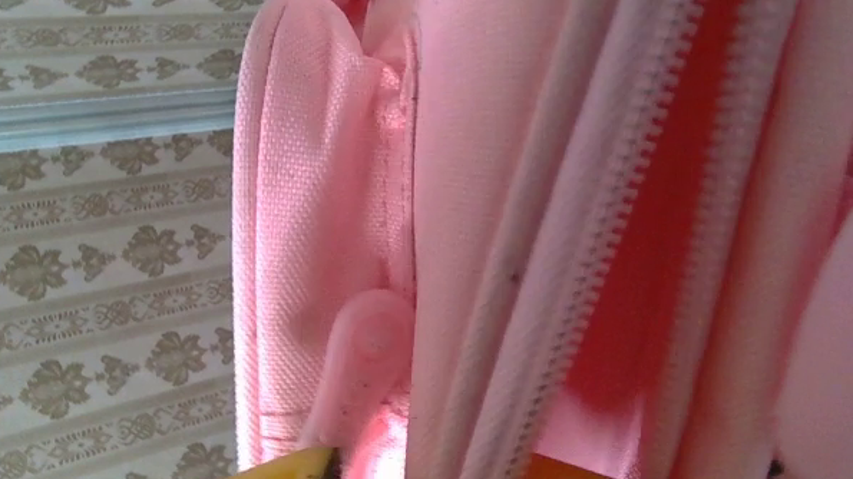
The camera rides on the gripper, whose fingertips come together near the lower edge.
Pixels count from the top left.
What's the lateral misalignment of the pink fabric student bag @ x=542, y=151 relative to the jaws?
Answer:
right: 1.6 cm
